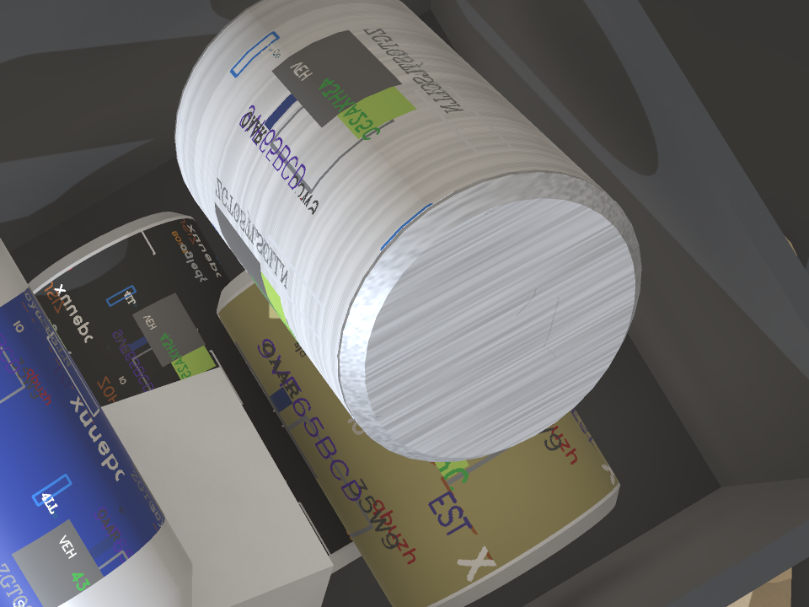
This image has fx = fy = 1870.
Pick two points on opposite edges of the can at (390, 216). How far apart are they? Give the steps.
Physical size ≈ 12.6 cm
Endpoints: (213, 39), (577, 403)
Size in pixels = √((577 − 213)² + (403 − 39)²) = 515 px
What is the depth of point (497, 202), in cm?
38.3
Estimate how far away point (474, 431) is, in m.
0.414
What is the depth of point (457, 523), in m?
0.501
